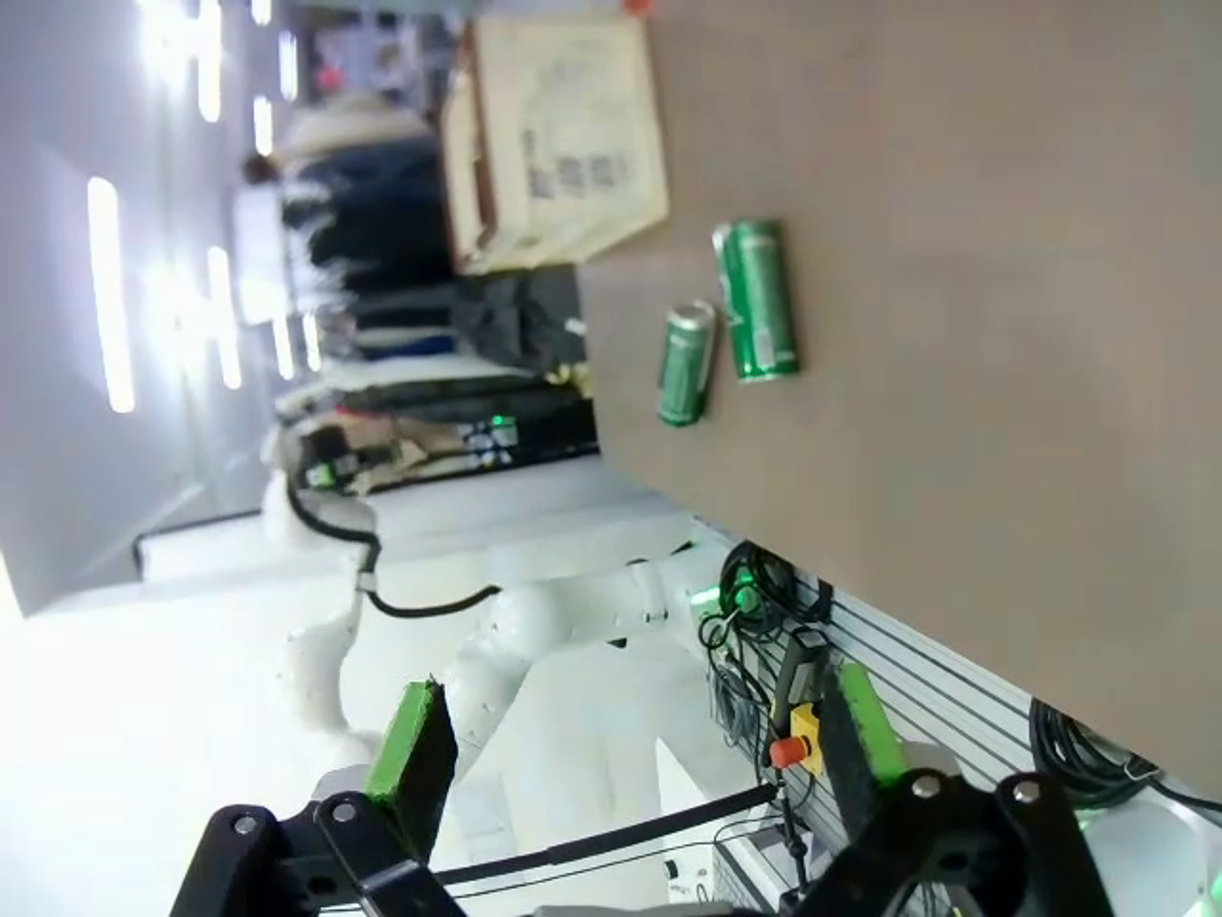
> Report the depth value at the can at pixel <749, 249>.
52.3 centimeters
> Across, is the can at pixel <749, 249> bigger than 4 centimeters?
Yes
> How long is the can at pixel <749, 249> in actual size?
12.9 centimeters
